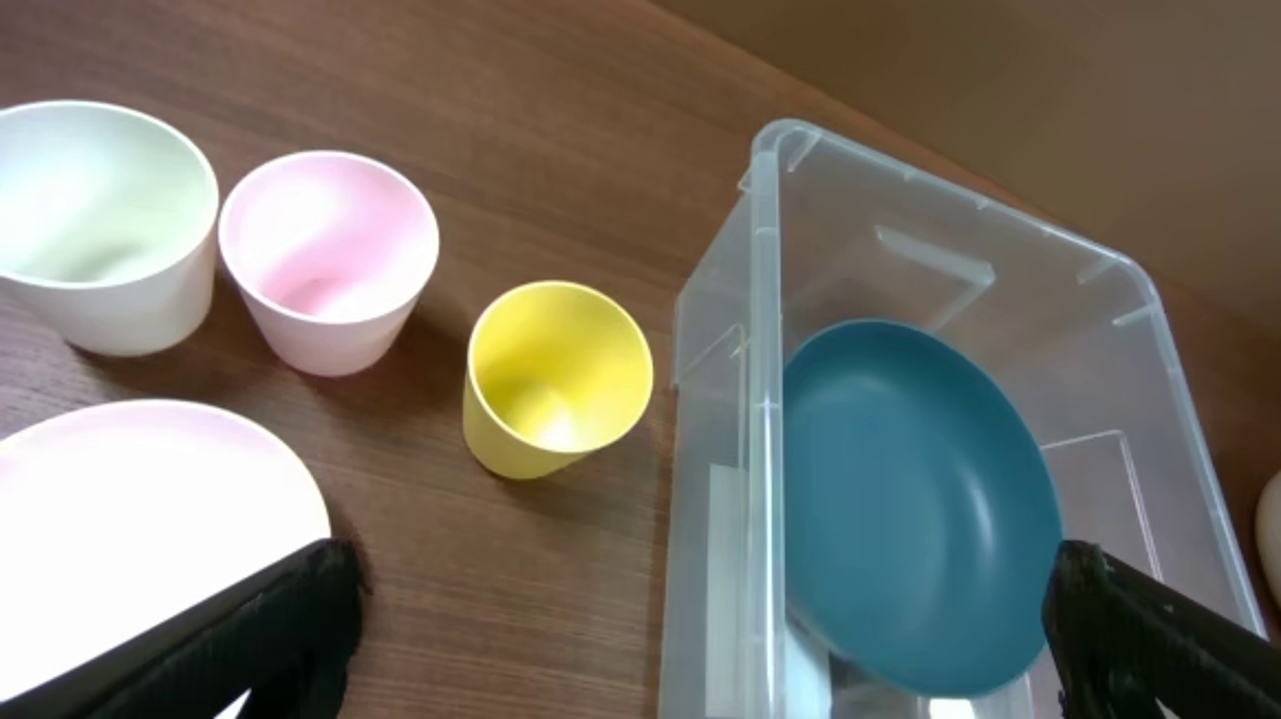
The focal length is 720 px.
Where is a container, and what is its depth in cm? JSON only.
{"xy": [854, 237], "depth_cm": 39.9}
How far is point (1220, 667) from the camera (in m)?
0.064
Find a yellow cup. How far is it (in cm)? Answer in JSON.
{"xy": [561, 356], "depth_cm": 34.9}
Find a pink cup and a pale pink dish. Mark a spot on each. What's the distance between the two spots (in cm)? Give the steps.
Pink cup: pixel (331, 241), depth ≈ 32.7 cm
Pale pink dish: pixel (159, 499), depth ≈ 27.6 cm
Difference in the image plane ≈ 11.4 cm
Depth difference = 32.7 - 27.6 = 5.1 cm
Total distance = √(difference in the image plane² + depth difference²) = √(11.4² + 5.1²) = 12.5 cm
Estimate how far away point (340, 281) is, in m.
0.347
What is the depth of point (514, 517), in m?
0.339
